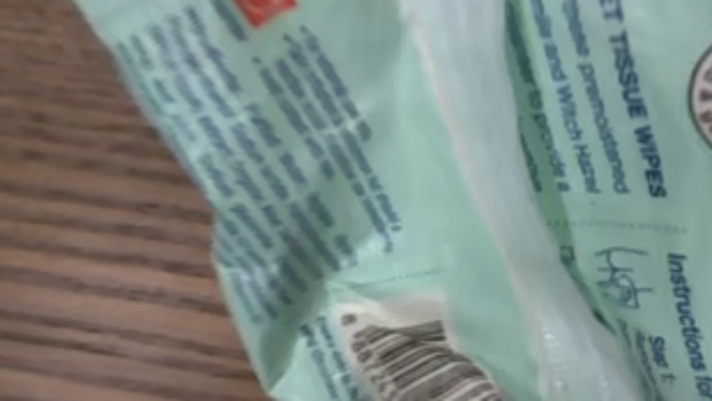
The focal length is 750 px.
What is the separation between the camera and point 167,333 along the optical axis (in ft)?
0.405

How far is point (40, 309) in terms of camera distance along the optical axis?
0.415 feet

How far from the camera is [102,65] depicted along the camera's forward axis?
0.108 meters

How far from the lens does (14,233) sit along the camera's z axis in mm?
122

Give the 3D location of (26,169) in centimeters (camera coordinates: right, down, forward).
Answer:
(-5.2, -0.5, 11.7)

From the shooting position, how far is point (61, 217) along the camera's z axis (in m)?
0.119

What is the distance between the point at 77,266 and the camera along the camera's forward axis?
122 millimetres

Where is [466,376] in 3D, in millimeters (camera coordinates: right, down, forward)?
(15, 24, 103)

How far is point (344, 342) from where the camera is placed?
0.104 m

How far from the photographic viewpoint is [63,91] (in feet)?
0.364

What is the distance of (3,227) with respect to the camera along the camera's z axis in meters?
0.122

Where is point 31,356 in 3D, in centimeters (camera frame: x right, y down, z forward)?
(-5.7, 2.7, 13.1)
